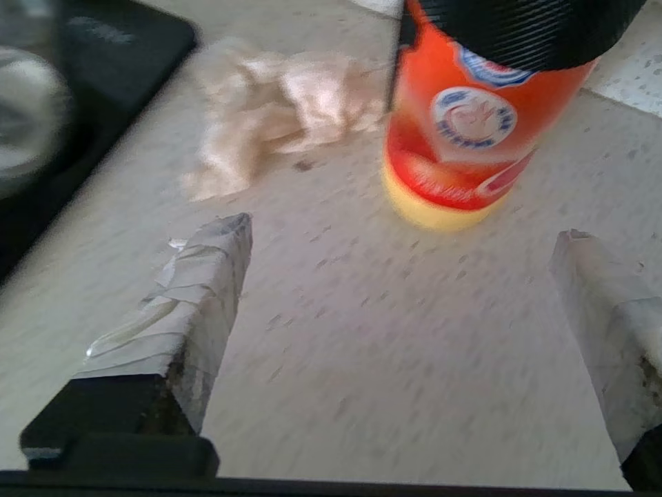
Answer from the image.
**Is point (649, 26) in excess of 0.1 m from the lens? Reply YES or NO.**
YES

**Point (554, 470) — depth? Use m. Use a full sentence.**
From the lens, point (554, 470) is about 0.152 m away.

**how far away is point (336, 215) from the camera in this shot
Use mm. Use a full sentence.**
The camera is separated from point (336, 215) by 192 mm.

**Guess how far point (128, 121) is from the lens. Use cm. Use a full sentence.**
Point (128, 121) appears at a camera distance of 20.7 cm.

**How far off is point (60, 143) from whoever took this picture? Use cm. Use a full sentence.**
Point (60, 143) lies at roughly 19.5 cm from the camera.

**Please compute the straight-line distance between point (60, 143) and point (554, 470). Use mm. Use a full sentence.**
The segment joining point (60, 143) and point (554, 470) has a length of 232 mm.

